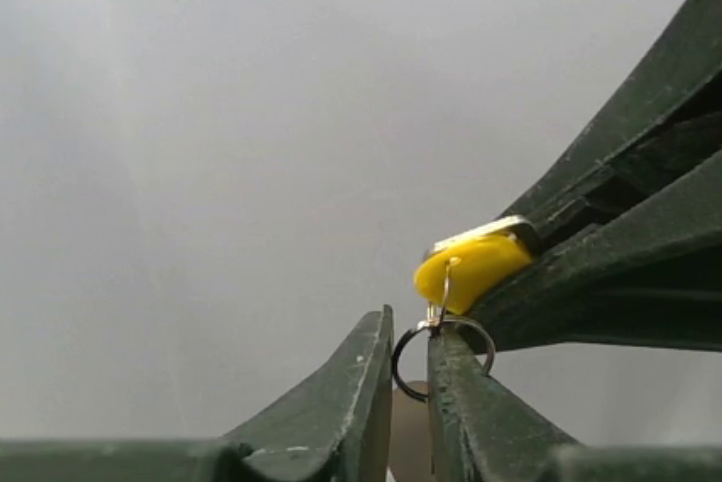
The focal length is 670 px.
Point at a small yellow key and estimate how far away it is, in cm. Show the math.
Position in the image: (482, 256)
Edge pixels: (424, 297), (526, 221)
Size in pixels = √((526 - 424)² + (297 - 221)²) = 127 px
Real size ≈ 2.6 cm
Depth = focal length · real size / size in pixels = 670 · 2.6 / 127 = 13.7 cm
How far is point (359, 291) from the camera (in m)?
0.670
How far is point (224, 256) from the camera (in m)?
0.666
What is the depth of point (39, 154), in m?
0.642
